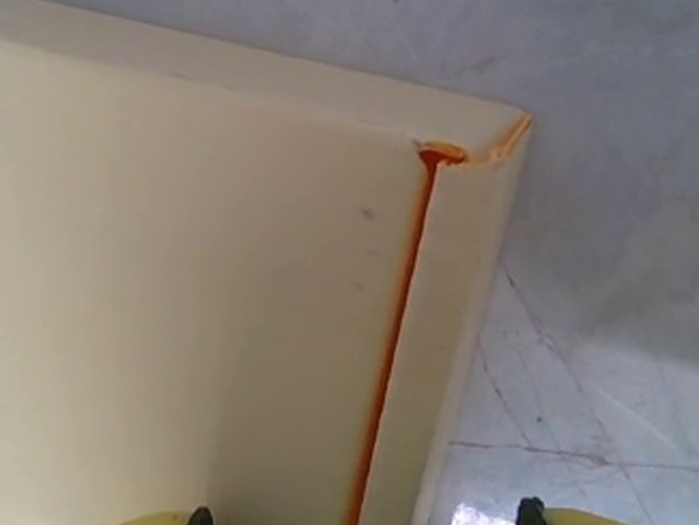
Find the distance between pixel (493,480) and the camera.

12.7 cm

At what distance from the camera does pixel (246,248) appear?

8.6 cm

Please tell me the depth of pixel (269,429) as seen from the camera.

9.1 cm

If I'm looking through this camera, how far away is pixel (46,390)?

9.9 cm

distance from camera to pixel (112,306)?

9.4 cm

What's the distance from my viewpoint to pixel (482,115)?

9.8 cm

